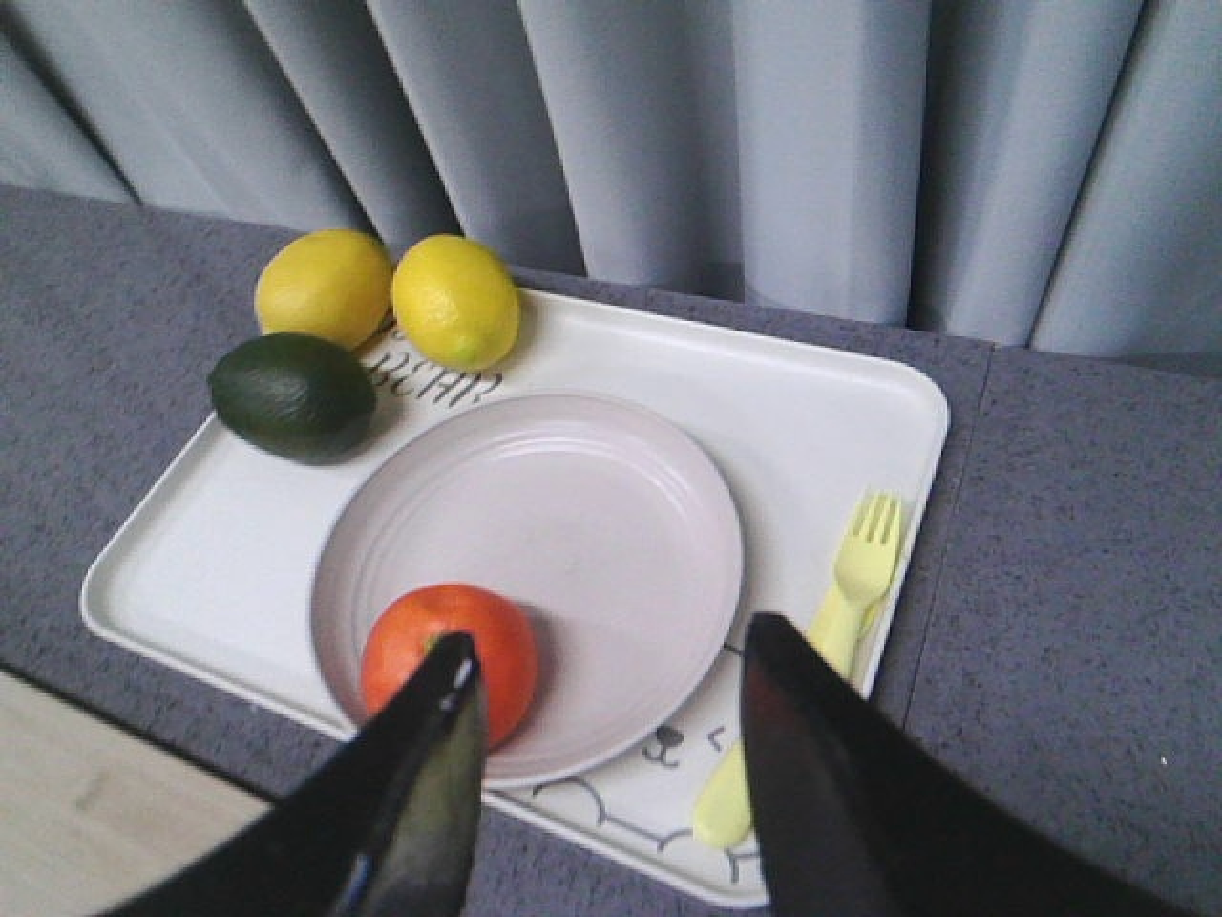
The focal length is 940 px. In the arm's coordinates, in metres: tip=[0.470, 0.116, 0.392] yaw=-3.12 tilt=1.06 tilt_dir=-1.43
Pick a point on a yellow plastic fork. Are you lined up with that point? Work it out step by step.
Yellow plastic fork: at (867, 554)
Where the gripper would land, going straight down: below the picture
Gap right in the picture ≈ 0.057 m
Gap up in the picture ≈ 0.168 m
Picture right, in the arm's axes = (cos(yaw), sin(yaw)) = (cos(-3.12), sin(-3.12)) = (-1.000, -0.022)
Picture up, in the arm's axes = (-sin(yaw), cos(yaw)) = (0.022, -1.000)
Move = gap right · picture right + gap up · picture up = 0.057 · (-1.000, -0.022) + 0.168 · (0.022, -1.000) = (-0.053, -0.169) m
Target = tip + move = (0.470, 0.116) + (-0.053, -0.169) = (0.417, -0.053) m
Distance to move = √((-0.053)² + (-0.169)²) = 0.177 m
Lined up (within 0.02 m)? 0.177 ≥ 0.02, so no
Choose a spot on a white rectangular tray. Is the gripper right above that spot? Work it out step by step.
White rectangular tray: at (201, 581)
Where the gripper would land, going straight down: below the picture
Gap right in the picture ≈ -0.265 m
Gap up in the picture ≈ 0.196 m
Picture right, in the arm's axes = (cos(yaw), sin(yaw)) = (cos(-3.12), sin(-3.12)) = (-1.000, -0.022)
Picture up, in the arm's axes = (-sin(yaw), cos(yaw)) = (0.022, -1.000)
Move = gap right · picture right + gap up · picture up = -0.265 · (-1.000, -0.022) + 0.196 · (0.022, -1.000) = (0.269, -0.190) m
Target = tip + move = (0.470, 0.116) + (0.269, -0.190) = (0.739, -0.074) m
Distance to move = √(0.269² + (-0.190)²) = 0.329 m
Lined up (within 0.02 m)? 0.329 ≥ 0.02, so no
